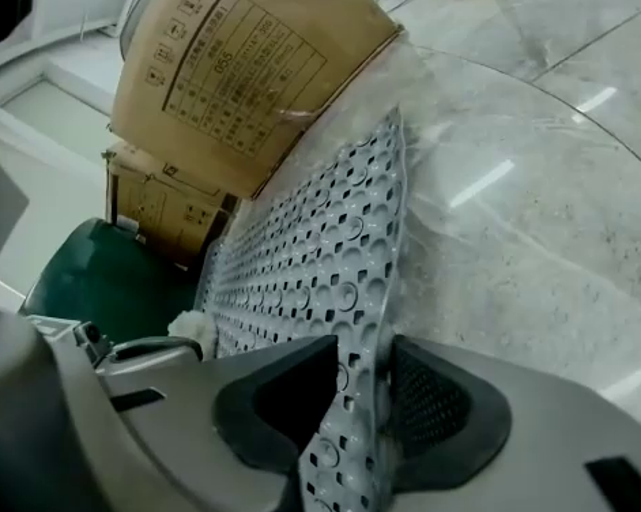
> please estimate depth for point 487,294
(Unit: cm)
7
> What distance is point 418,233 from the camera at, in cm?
11
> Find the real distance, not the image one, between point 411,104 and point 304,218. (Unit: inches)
7
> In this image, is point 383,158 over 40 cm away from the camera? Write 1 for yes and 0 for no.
0
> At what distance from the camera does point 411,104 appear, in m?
0.16
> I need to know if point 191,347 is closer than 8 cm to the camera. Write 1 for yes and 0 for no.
0
